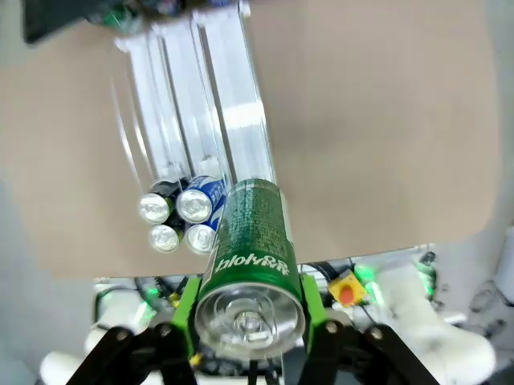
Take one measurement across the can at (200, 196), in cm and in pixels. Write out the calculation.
Physical size ≈ 4.6 cm
Edge pixels: (187, 188), (215, 206)
Apparent size = √((215 - 187)² + (206 - 188)²) = 33 px
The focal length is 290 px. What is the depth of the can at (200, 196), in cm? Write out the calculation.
Distance from the camera = focal length · physical size / apparent size = 290 · 4.6 / 33 = 40.4 cm
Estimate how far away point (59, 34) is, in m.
0.444
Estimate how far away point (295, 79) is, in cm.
45.9
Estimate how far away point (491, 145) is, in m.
0.458
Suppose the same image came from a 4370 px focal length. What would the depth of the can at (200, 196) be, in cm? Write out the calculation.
Distance from the camera = focal length · physical size / apparent size = 4370 · 4.6 / 33 = 609.2 cm
